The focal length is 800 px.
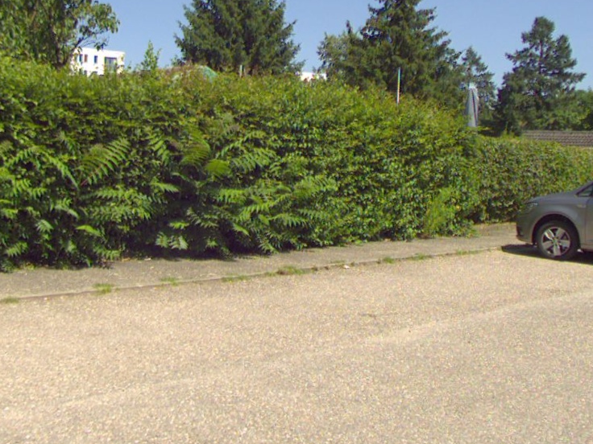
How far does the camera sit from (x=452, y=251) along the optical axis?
13.0 metres

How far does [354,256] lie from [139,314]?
4.80 meters

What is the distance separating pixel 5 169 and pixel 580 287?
6.70m

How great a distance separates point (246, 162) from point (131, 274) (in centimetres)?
301

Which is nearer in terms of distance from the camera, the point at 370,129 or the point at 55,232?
the point at 55,232

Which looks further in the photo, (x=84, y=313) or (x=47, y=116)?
(x=47, y=116)

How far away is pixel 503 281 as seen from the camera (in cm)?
1038

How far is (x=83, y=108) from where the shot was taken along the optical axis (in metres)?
9.27

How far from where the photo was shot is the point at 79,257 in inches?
358

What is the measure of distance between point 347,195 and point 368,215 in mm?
1091

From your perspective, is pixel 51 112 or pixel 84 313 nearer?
pixel 84 313

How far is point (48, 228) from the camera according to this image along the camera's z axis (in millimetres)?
8628

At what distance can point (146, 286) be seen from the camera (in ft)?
26.8

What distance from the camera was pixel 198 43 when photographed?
41404 millimetres

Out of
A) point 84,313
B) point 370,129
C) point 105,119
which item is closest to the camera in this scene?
point 84,313

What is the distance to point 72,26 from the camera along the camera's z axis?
35.3ft

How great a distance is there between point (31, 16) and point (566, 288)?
8.28 m

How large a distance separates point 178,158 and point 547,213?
6417mm

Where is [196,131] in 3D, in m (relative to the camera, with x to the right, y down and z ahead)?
(-1.29, -1.12, 10.14)

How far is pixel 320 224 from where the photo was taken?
12.4 metres

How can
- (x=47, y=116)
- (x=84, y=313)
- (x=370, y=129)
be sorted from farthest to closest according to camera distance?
(x=370, y=129)
(x=47, y=116)
(x=84, y=313)

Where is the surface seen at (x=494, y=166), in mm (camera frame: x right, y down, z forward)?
(4086, -1137, 17754)

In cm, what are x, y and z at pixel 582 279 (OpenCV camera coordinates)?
(342, 67, 1049)
